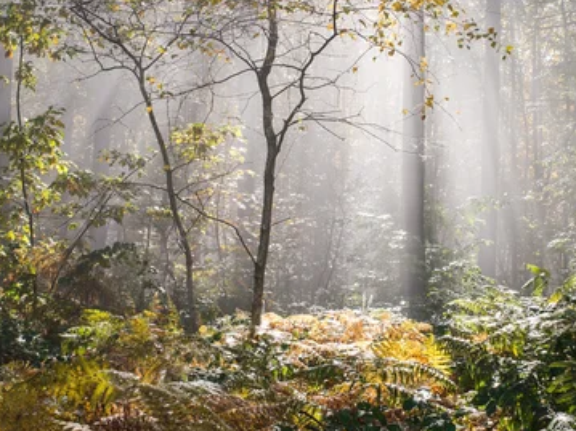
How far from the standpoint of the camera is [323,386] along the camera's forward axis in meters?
4.34

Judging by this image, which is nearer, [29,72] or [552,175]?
[29,72]

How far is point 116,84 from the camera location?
107ft

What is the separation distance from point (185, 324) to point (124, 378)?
570 centimetres

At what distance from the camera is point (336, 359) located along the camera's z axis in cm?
417

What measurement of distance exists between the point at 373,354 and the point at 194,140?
564cm

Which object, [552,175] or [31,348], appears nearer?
[31,348]

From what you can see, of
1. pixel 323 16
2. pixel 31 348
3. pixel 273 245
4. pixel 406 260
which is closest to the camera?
pixel 31 348

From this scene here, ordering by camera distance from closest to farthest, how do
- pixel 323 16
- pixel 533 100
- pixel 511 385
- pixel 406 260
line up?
pixel 511 385
pixel 323 16
pixel 406 260
pixel 533 100

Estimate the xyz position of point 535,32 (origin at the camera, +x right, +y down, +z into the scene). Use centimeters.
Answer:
(1207, -894, 3821)

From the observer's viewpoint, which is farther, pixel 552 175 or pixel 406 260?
pixel 552 175

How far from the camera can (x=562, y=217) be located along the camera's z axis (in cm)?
3175

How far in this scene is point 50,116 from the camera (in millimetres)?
8565

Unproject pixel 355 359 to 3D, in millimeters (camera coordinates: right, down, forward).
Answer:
(349, 745, 4088)

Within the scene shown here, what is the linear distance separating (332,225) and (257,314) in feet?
42.4

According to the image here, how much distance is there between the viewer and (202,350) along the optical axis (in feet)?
16.0

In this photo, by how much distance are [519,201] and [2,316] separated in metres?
27.7

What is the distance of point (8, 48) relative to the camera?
346 inches

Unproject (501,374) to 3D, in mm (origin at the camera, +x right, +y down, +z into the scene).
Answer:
(929, 692, 3415)

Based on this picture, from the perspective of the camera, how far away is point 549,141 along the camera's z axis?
1644 inches

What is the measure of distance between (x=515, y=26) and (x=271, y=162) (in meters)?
35.4

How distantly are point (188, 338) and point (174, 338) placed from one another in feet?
0.30

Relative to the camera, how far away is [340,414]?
11.1 feet
